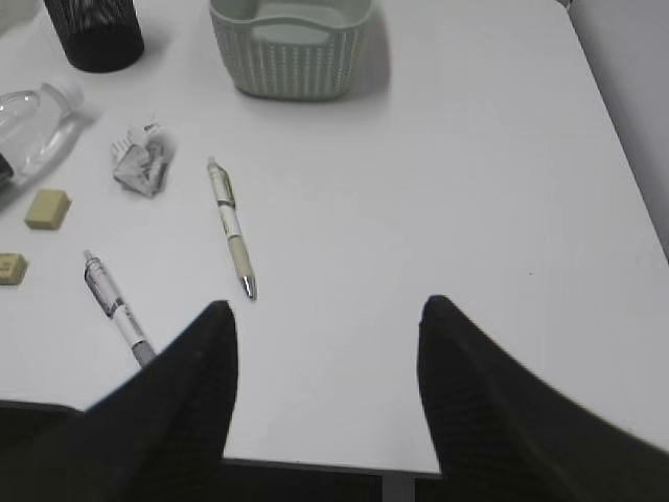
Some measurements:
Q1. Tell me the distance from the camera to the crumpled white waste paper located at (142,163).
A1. Approx. 42.0 cm

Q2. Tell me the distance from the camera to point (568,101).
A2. Approx. 53.4 cm

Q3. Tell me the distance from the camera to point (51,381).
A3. Approx. 33.7 cm

